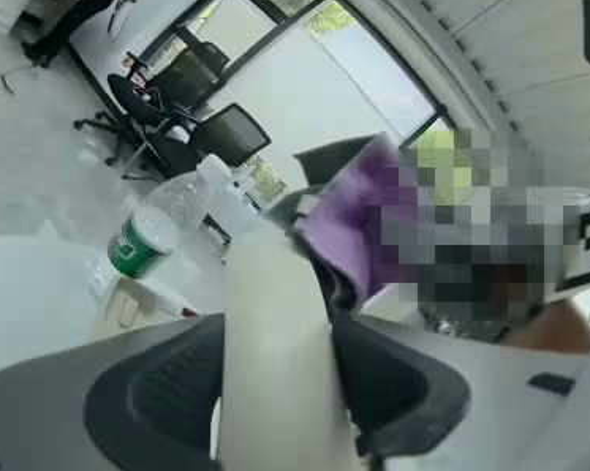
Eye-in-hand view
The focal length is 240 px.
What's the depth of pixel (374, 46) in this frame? About 1.99 m.
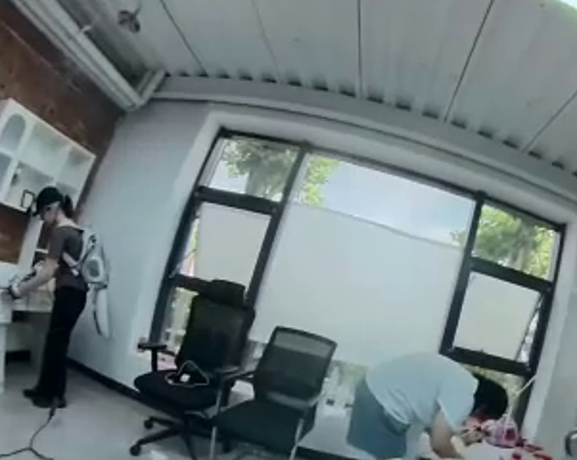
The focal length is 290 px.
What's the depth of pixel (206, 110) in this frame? About 3.13 m.
